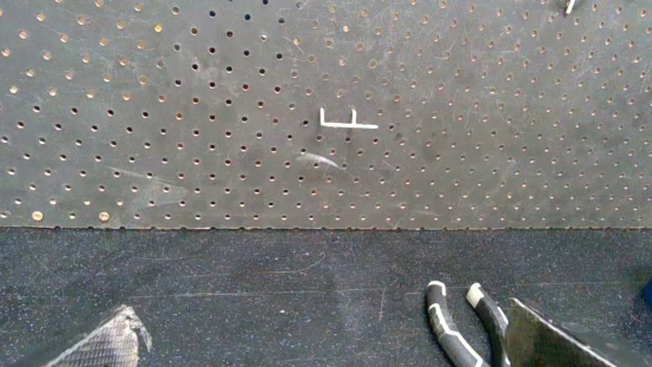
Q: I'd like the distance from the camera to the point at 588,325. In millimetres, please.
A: 314 millimetres
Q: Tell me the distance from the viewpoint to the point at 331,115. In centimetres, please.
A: 32.5 centimetres
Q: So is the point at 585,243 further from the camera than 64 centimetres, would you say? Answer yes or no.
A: no
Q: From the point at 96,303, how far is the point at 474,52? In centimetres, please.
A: 35.4 centimetres
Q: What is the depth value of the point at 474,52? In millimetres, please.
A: 329 millimetres
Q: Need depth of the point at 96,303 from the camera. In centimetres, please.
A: 25.7 centimetres
